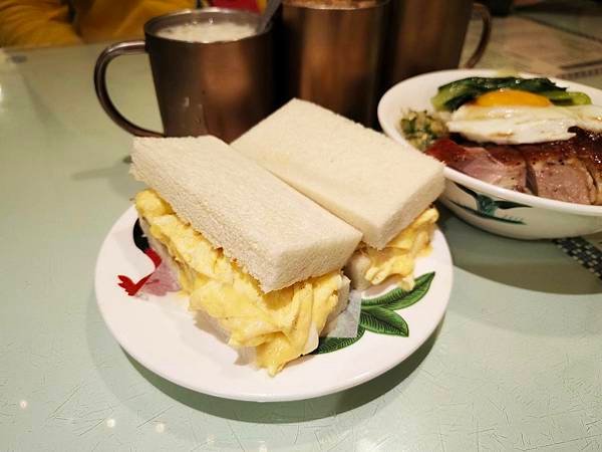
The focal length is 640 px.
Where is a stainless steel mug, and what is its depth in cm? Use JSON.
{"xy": [199, 76], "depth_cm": 38.3}
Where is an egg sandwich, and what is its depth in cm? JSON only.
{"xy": [245, 245], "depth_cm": 28.8}
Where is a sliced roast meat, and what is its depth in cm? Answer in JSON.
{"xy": [484, 163], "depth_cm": 34.8}
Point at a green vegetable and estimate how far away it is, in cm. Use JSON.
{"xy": [495, 83], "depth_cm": 40.0}
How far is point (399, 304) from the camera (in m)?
0.307
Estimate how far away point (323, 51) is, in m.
0.405
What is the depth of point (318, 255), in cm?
29.0
